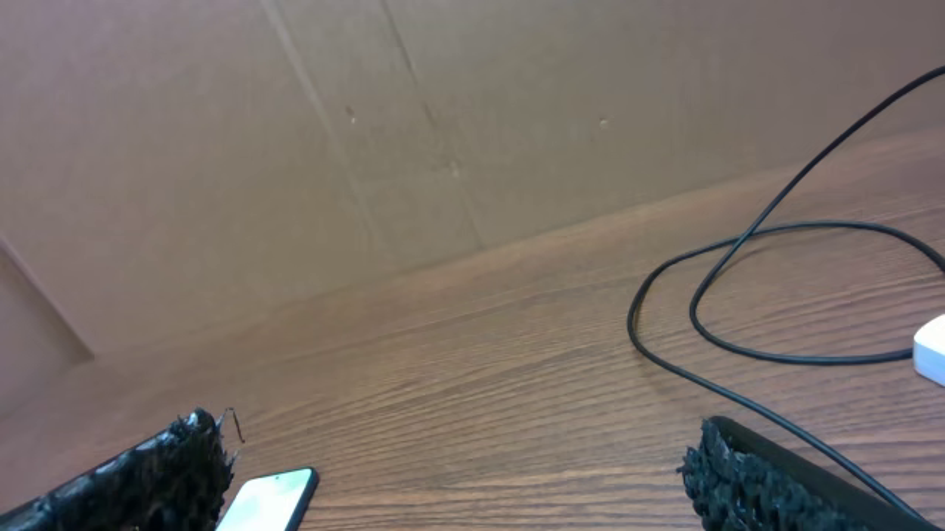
Q1. Which would be closer to the fingertips, the white adapter or the phone?
A1. The white adapter.

